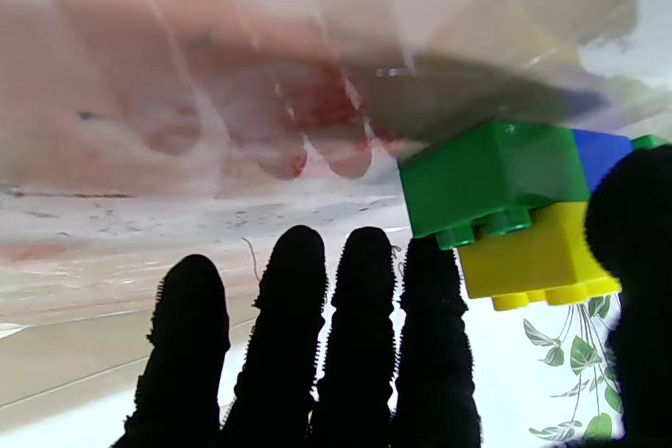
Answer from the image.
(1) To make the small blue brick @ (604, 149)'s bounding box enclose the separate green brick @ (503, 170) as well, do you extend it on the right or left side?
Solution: Left
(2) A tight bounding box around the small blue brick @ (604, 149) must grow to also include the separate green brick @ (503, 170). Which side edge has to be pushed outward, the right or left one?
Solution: Left
